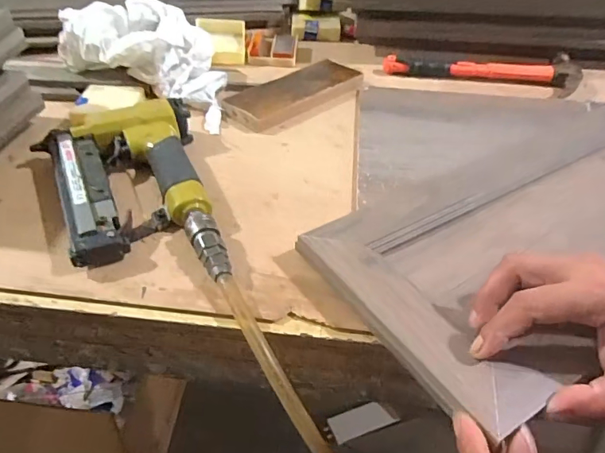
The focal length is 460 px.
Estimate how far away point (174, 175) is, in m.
0.385
